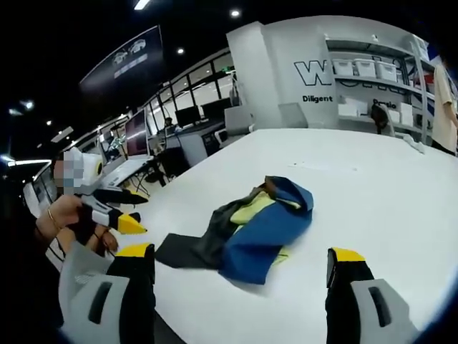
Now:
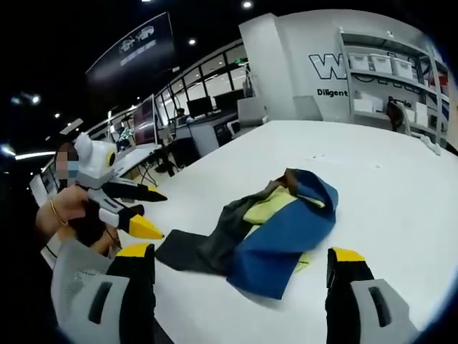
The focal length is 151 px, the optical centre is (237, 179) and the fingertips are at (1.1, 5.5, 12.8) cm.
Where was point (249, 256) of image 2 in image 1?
[237, 251]
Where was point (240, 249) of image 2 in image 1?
[228, 245]
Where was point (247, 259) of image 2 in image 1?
[235, 253]
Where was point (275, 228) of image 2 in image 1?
[257, 226]
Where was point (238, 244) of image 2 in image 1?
[226, 241]
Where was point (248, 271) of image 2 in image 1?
[236, 263]
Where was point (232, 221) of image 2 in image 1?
[221, 222]
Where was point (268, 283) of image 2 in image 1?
[252, 272]
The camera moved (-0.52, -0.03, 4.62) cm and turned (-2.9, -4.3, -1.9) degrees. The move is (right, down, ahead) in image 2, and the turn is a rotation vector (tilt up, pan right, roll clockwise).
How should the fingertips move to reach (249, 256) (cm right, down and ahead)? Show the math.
Same point in image 1: (237, 251)
Lens distortion: too large to triangulate
Depth by eye ≈ 17.8 cm
Right of the camera ≈ 1.5 cm
Down from the camera ≈ 10.0 cm
Offset = (right, down, depth) - fingertips = (1.5, 10.0, 17.8) - (1.1, 5.5, 12.8) = (0.4, 4.5, 5.0) cm
If I closed now, would that point be between the fingertips? no
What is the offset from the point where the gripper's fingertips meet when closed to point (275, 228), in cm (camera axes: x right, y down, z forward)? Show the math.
Same point in image 1: (257, 226)
Lens distortion: small
Corrected for the turn = (257, 226) rotated by (2.9, 4.3, 1.9) degrees = (267, 219)
Shift in y = 219 - 228 = -9 px, too small to triangulate
Depth by eye ≈ 20.3 cm
Right of the camera ≈ 5.4 cm
Down from the camera ≈ 6.9 cm
Offset = (right, down, depth) - fingertips = (5.4, 6.9, 20.3) - (1.1, 5.5, 12.8) = (4.3, 1.4, 7.5) cm
If I closed now, would that point be between the fingertips? no
